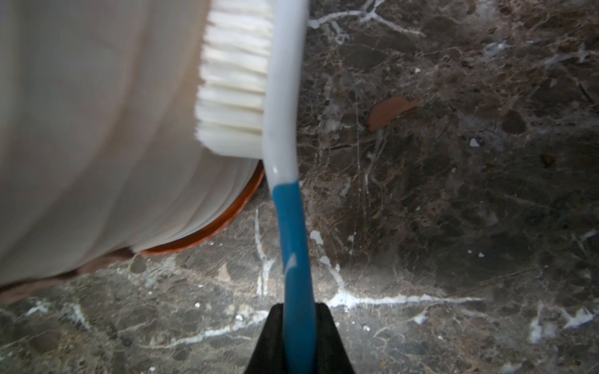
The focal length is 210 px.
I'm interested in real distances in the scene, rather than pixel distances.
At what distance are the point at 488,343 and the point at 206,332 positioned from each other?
0.23 metres

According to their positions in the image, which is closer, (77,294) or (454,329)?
(454,329)

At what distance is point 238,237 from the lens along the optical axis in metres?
0.18

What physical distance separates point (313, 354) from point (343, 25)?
0.691 ft

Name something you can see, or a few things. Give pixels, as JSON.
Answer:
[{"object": "scrub brush", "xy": [282, 98]}]

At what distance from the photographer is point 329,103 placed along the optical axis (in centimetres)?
17.5

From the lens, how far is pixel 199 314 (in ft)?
0.61

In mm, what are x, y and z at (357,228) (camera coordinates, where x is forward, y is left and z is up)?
(170, -49, -28)

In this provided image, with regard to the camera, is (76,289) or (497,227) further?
(76,289)

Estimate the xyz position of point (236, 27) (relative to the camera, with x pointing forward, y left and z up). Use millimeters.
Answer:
(59, 17, 43)

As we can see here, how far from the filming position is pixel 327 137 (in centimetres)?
17.5

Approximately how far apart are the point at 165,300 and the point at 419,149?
0.25 meters

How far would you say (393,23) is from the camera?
170 millimetres

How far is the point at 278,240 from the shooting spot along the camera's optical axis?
0.586 ft

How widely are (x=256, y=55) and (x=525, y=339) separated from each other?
243mm

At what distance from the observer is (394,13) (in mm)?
170

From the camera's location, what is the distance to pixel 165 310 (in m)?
0.19
